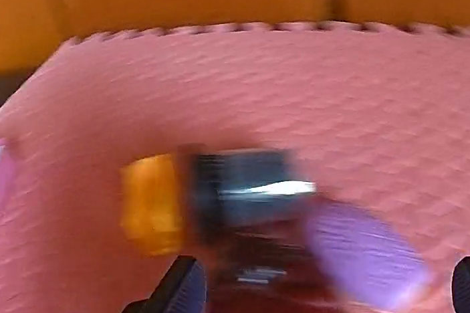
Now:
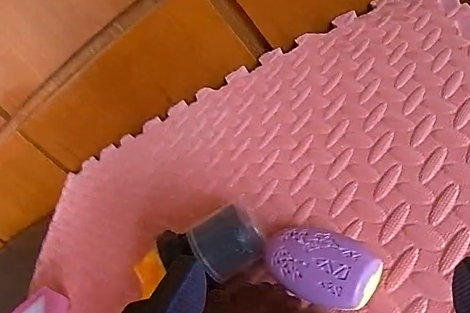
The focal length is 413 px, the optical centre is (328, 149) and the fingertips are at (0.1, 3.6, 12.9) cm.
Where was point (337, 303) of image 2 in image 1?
[373, 300]
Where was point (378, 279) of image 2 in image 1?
[421, 292]
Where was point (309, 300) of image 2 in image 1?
[341, 285]
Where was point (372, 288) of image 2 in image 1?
[413, 299]
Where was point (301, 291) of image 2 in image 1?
[336, 272]
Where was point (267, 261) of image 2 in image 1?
[300, 224]
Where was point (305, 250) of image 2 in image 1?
[355, 232]
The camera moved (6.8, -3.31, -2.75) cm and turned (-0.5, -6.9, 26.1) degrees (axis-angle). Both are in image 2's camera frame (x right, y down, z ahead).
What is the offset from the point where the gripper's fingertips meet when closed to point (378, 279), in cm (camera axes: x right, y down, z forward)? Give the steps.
In image 1: (421, 292)
Lens distortion: significant, but it mostly cancels in the depth
With the camera's turn undone = (421, 292) rotated by (0.5, 6.9, -26.1) degrees = (529, 225)
Shift in x = 529 - 378 = 151 px
Pixels from centre = 529 - 328 = 201 px
Depth = (focal length × move right - pixels from centre × move ahead) / shift = (413 × 6.8 - 201 × (-2.75)) / 151 = (2808.4 - (-552.75)) / 151 = 3361.15 / 151 = 22.3 cm
Right of the camera ≈ 2.8 cm
Down from the camera ≈ 7.3 cm
Offset = (right, down, depth) - fingertips = (2.8, 7.3, 22.3) - (0.1, 3.6, 12.9) = (2.7, 3.7, 9.4) cm
Would closing now pinch that exact spot? no
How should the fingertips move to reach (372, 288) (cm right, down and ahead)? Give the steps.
In image 1: (413, 299)
Lens distortion: significant, but it mostly cancels in the depth
With the camera's turn undone = (413, 299) rotated by (0.5, 6.9, -26.1) degrees = (524, 235)
Shift in x = 524 - 372 = 152 px
Pixels from centre = 524 - 328 = 196 px
Depth = (focal length × move right - pixels from centre × move ahead) / shift = (413 × 6.8 - 196 × (-2.75)) / 152 = (2808.4 - (-539)) / 152 = 3347.4 / 152 = 22.0 cm
Right of the camera ≈ 2.4 cm
Down from the camera ≈ 7.7 cm
Offset = (right, down, depth) - fingertips = (2.4, 7.7, 22.0) - (0.1, 3.6, 12.9) = (2.3, 4.1, 9.1) cm
Would closing now pinch that exact spot? no
